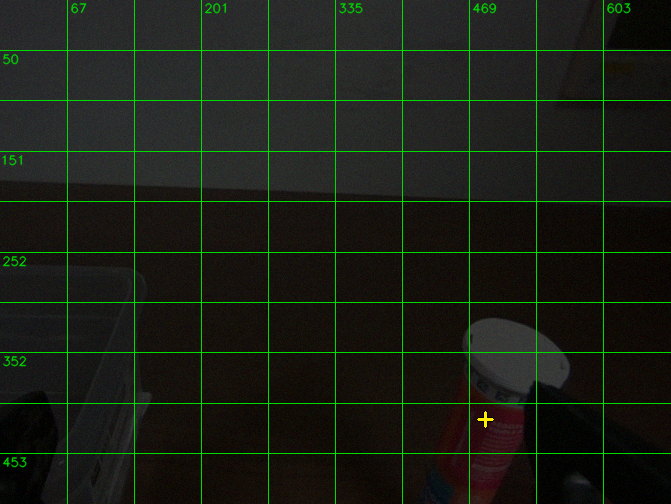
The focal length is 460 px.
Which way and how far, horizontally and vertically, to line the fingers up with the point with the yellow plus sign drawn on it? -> 75mm right, 49mm down.
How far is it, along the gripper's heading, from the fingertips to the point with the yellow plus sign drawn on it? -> 48mm.
